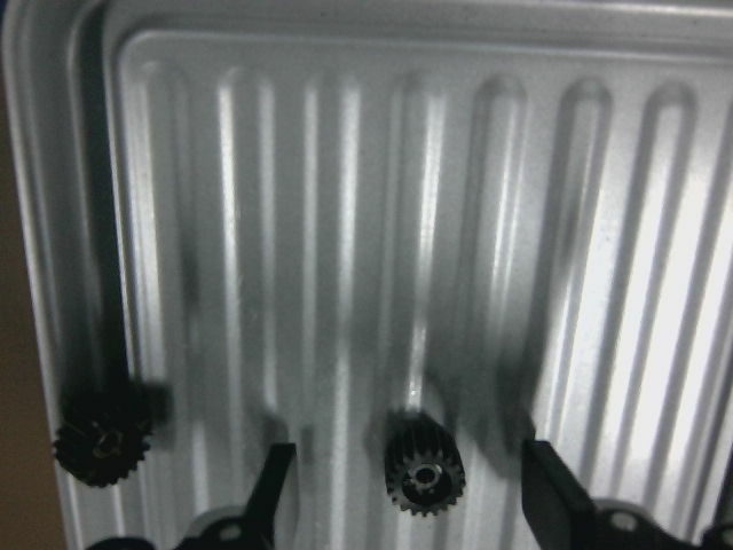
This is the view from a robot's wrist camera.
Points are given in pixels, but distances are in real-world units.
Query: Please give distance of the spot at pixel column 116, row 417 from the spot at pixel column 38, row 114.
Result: About 76 mm.
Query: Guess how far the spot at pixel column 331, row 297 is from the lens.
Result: About 142 mm.
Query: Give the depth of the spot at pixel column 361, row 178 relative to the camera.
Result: About 134 mm.
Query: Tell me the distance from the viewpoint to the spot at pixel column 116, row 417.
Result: About 137 mm.
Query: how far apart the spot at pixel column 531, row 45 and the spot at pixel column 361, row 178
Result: About 51 mm.
